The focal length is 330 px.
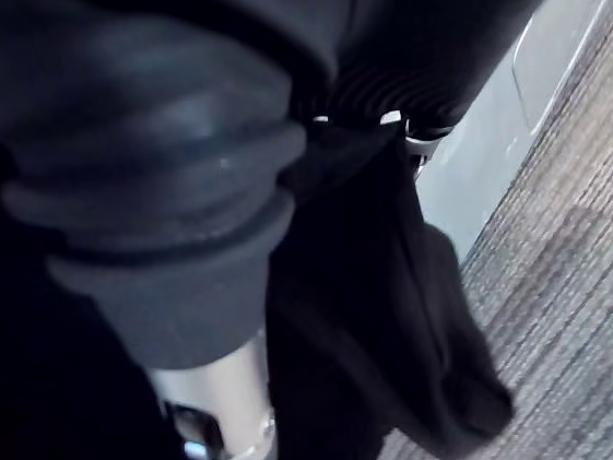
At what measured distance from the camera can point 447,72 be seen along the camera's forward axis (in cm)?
8.5

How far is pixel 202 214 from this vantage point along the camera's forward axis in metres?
0.047

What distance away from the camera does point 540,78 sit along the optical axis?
204 mm

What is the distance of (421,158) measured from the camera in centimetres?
12.9

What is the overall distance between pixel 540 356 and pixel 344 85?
0.819 feet

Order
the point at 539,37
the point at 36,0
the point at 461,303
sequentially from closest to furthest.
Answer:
the point at 36,0 < the point at 461,303 < the point at 539,37

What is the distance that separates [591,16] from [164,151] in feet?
1.074

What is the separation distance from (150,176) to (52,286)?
0.164 ft

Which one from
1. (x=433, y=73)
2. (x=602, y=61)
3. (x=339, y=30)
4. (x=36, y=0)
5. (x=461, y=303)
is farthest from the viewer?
(x=602, y=61)

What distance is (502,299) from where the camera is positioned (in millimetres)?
253

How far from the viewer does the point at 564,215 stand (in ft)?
0.788

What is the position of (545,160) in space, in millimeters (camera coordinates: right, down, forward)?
(178, -52, 252)

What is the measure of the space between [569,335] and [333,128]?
23.6 cm

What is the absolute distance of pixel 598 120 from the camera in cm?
23.8

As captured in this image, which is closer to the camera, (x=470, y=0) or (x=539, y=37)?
(x=470, y=0)

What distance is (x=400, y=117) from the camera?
10.4 centimetres

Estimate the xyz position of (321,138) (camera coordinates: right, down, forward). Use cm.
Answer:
(0.5, -2.8, 10.0)

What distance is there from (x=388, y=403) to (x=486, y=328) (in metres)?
0.195

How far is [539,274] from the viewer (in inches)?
9.56

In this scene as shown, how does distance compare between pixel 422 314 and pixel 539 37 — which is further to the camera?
pixel 539 37

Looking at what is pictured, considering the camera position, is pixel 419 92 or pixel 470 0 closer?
pixel 470 0

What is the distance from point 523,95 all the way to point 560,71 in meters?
0.067

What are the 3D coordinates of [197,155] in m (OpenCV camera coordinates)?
(-0.014, -0.010, 0.044)
